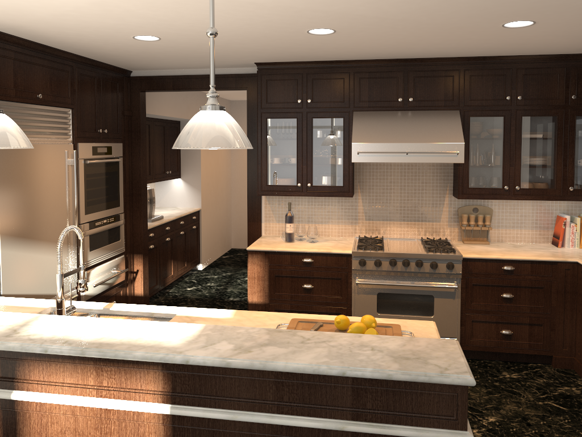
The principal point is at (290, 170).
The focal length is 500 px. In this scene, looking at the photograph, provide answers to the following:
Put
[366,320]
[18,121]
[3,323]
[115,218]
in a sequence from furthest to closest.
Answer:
1. [115,218]
2. [18,121]
3. [366,320]
4. [3,323]

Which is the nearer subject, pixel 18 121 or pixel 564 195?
pixel 18 121

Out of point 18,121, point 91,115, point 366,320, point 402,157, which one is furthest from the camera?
point 91,115

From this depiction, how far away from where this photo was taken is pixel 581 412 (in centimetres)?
343

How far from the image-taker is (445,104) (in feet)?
14.6

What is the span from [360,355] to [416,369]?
7.8 inches

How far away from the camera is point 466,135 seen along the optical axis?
444 centimetres

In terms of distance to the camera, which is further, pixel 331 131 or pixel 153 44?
pixel 331 131

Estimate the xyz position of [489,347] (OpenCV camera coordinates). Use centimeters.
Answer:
(166, 148, 420)

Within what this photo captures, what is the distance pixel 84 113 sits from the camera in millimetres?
4445

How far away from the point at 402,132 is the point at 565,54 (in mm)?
1520

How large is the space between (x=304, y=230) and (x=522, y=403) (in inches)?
87.3

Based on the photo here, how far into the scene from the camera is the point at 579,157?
14.1 ft

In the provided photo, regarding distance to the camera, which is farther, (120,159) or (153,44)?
(120,159)

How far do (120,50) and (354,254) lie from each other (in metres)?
2.57

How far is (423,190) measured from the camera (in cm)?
481

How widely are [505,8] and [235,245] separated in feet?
22.2

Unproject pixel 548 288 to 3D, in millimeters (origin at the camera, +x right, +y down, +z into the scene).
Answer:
(2102, 961, 4101)

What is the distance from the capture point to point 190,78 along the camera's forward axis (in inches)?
202

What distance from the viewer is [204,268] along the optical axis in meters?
7.42

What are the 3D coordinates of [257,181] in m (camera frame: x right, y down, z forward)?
(-0.34, 0.11, 5.08)

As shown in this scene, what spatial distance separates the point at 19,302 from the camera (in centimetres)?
291

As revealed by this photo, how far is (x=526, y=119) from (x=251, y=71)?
259 cm
